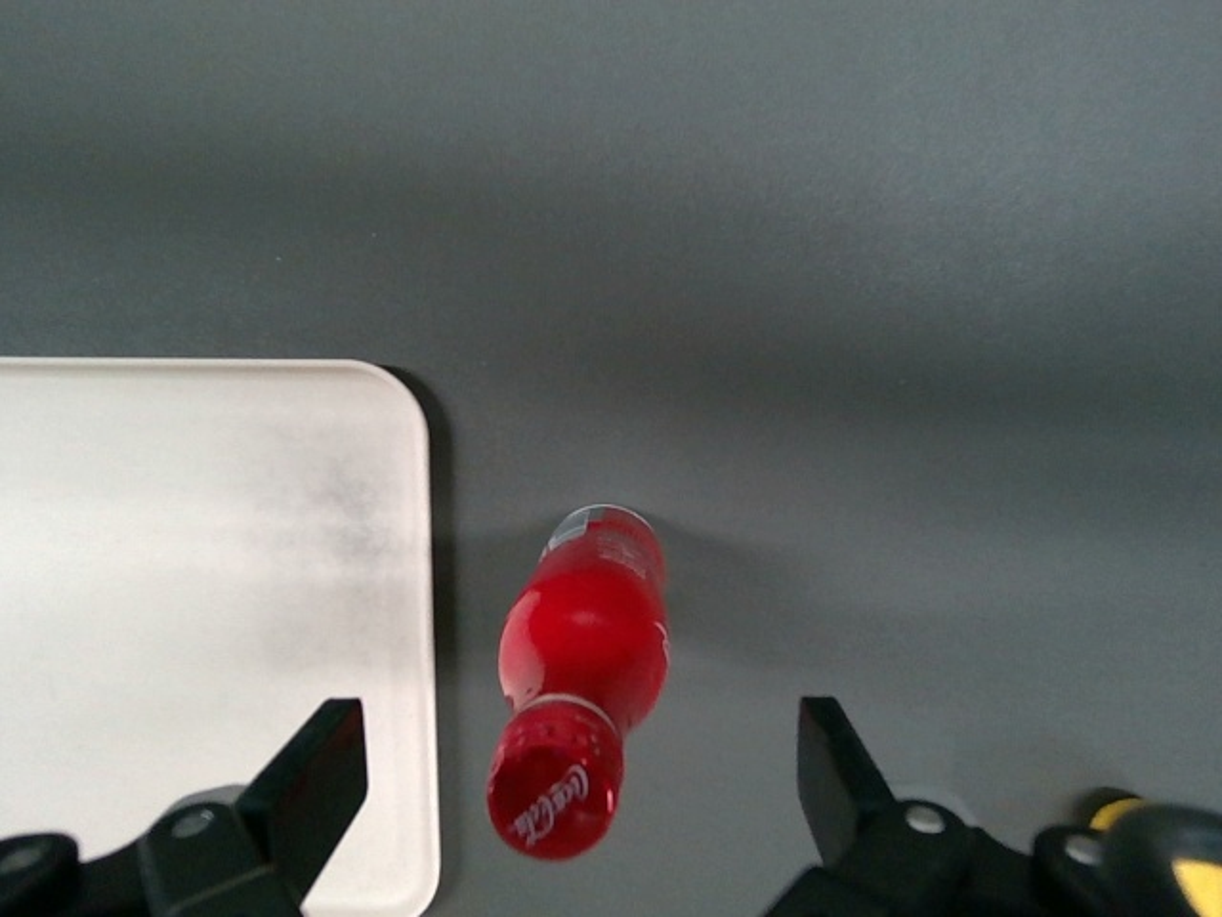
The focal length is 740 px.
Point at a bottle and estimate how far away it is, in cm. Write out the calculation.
Location: (583, 660)
Edges: (501, 675), (659, 689)
Size in pixels = √((659 − 501)² + (689 − 675)²) = 159 px
Physical size ≈ 4.3 cm
Distance = focal length × physical size / size in pixels = 740 × 4.3 / 159 = 20.0 cm
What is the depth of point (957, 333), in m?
0.312
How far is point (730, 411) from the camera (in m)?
0.317
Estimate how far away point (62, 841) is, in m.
0.095
